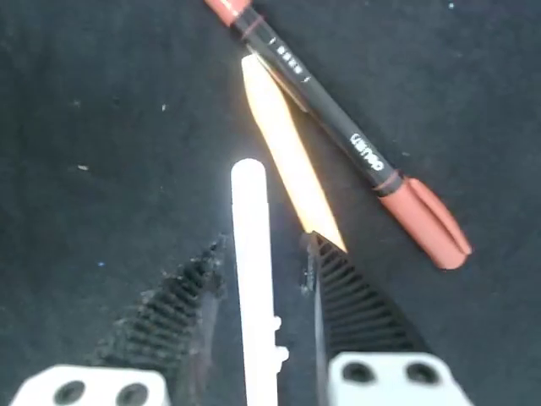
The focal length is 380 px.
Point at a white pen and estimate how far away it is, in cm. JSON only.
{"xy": [252, 211], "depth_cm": 12.3}
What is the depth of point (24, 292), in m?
0.14
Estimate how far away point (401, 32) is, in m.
0.13
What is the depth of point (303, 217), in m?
0.14
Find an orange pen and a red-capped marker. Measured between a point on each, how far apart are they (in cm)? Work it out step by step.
Orange pen: pixel (283, 156), depth ~ 12.9 cm
Red-capped marker: pixel (338, 127), depth ~ 12.9 cm
Offset in the image plane ~ 2.1 cm
Depth offset = 12.9 - 12.9 = 0.0 cm
Total distance = sqrt(offset in the image plane**2 + depth offset**2) = sqrt(2.1**2 + 0.0**2) = 2.1 cm
